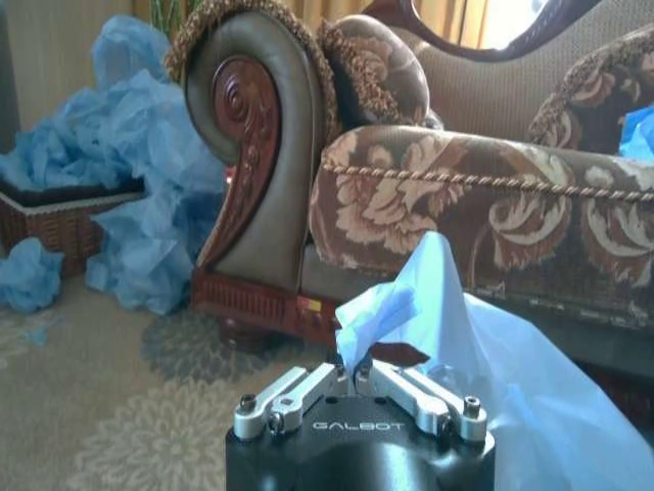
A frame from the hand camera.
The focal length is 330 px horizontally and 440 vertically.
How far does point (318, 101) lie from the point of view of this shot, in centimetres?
It's about 69.9 centimetres away.
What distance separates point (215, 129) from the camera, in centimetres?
Close to 71.9 centimetres.
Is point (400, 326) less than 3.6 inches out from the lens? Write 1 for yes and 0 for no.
0
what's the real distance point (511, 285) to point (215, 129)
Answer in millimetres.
I get 641 millimetres.
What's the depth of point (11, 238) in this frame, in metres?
It's 0.963 metres away.
